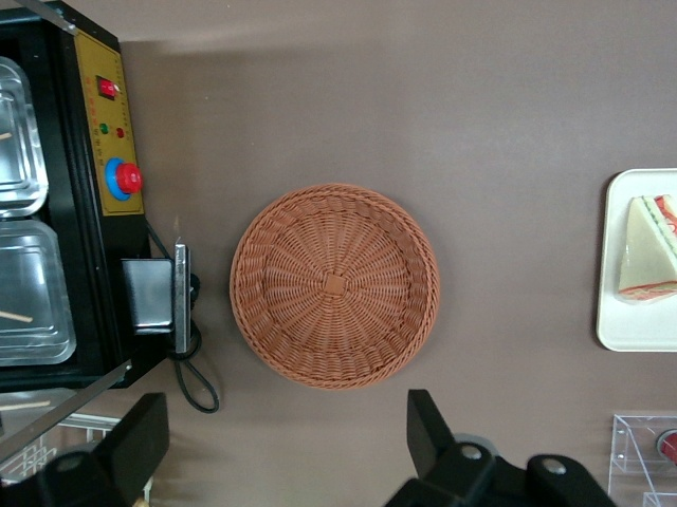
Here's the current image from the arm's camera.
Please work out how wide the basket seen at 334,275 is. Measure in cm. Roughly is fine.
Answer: Maybe 29 centimeters.
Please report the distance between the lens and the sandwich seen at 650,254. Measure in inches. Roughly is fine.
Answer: The sandwich seen at 650,254 sits about 23 inches away.
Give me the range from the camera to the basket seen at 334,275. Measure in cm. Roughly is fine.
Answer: Its depth is about 61 centimeters.
